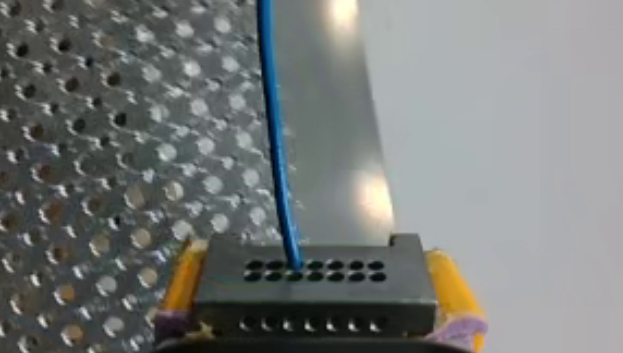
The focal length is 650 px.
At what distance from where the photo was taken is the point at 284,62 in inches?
13.50

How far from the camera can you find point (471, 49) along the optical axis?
1.200 ft

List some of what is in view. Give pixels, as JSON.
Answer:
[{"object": "blue cable", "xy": [271, 88]}, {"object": "black connector", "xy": [312, 286]}]

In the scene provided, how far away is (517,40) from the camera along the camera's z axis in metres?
0.371

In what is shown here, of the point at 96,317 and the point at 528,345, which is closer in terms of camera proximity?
the point at 96,317

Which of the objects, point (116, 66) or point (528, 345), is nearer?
point (116, 66)

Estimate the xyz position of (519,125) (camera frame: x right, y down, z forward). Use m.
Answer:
(0.117, -0.029, 0.371)

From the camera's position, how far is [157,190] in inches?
12.97

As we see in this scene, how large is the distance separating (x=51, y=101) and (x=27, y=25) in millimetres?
39

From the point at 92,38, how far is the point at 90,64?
13mm

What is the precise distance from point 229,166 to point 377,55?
101mm

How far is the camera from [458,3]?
0.364 metres

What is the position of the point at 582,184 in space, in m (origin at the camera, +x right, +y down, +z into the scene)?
(0.156, 0.004, 0.379)

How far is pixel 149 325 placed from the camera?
0.328m

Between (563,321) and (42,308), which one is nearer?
(42,308)

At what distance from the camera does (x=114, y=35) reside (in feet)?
1.072

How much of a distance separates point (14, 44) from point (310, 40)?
147 millimetres

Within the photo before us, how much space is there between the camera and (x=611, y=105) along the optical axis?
1.255 feet
